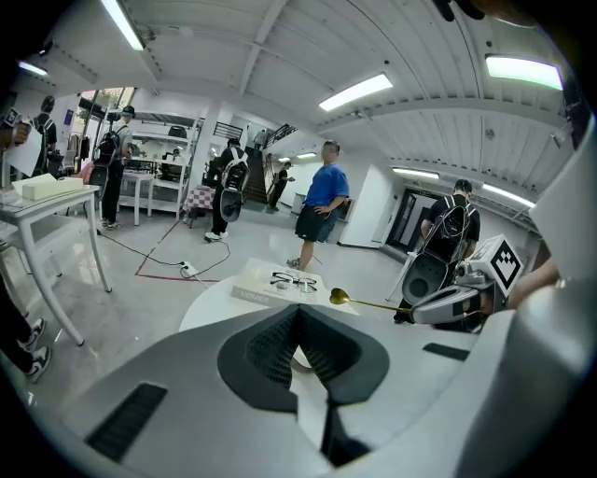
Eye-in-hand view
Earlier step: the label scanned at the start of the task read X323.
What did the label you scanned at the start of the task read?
X323
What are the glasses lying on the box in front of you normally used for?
They are normally worn over the eyes to help someone see or to protect their eyes.
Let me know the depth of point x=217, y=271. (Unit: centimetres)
137 centimeters
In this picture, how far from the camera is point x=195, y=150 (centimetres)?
225 centimeters
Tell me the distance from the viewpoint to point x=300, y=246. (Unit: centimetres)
292 centimeters
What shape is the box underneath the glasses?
Flat and rectangular
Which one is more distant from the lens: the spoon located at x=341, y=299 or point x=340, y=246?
point x=340, y=246
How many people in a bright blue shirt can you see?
There is one person in a bright blue shirt.
